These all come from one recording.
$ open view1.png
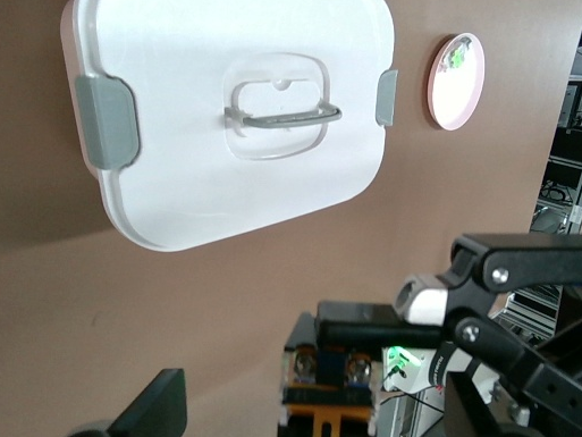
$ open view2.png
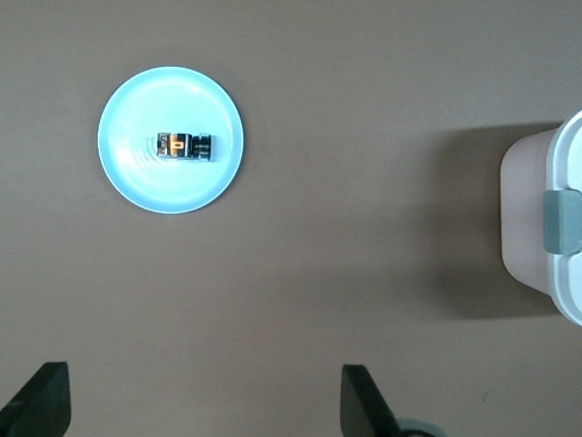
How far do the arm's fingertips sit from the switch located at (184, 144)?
Roughly 17.1 inches
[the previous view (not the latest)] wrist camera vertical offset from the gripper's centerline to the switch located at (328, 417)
0.2 inches down
